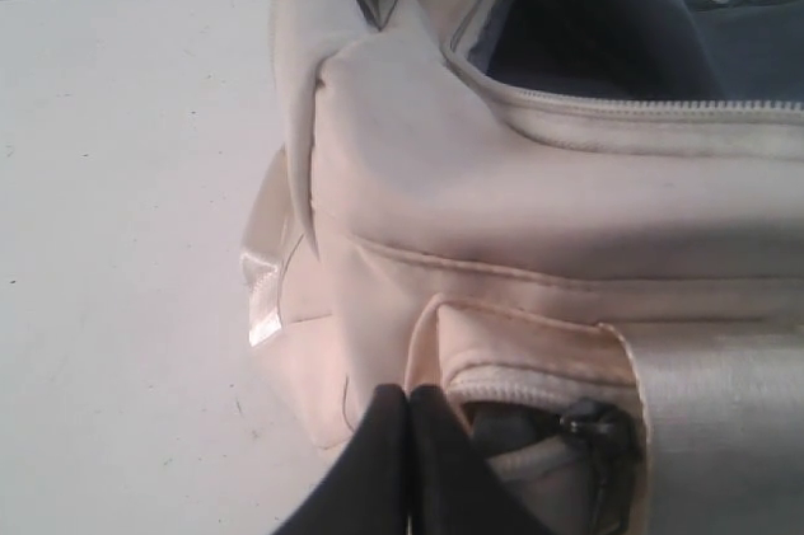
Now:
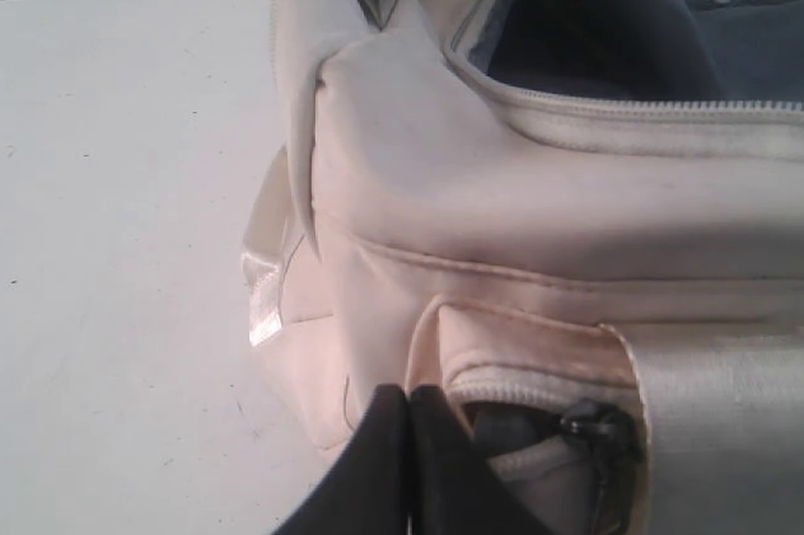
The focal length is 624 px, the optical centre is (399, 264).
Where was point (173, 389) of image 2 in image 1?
[172, 389]
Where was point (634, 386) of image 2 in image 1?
[633, 386]
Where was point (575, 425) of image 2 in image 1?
[574, 424]
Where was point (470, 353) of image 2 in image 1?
[469, 353]
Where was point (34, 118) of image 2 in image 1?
[33, 118]
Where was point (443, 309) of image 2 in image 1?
[442, 308]
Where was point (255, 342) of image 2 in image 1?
[254, 342]
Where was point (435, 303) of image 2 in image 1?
[434, 302]
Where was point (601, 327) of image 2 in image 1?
[600, 326]
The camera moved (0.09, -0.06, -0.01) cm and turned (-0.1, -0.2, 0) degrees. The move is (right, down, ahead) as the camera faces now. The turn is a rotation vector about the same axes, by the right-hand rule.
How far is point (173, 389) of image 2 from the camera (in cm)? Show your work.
Same point in image 1: (172, 389)
Lens distortion: small
Corrected for the turn = (172, 389) rotated by (0.1, 0.2, 0) degrees = (175, 388)
Parallax in x = 175 − 173 = 2 px, too small to triangulate
Estimated depth ≈ 25.8 cm
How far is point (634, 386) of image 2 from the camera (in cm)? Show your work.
Same point in image 1: (633, 386)
Lens distortion: small
Corrected for the turn = (633, 386) rotated by (0.1, 0.2, 0) degrees = (635, 385)
Parallax in x = 635 − 634 = 1 px, too small to triangulate
Estimated depth ≈ 10.5 cm
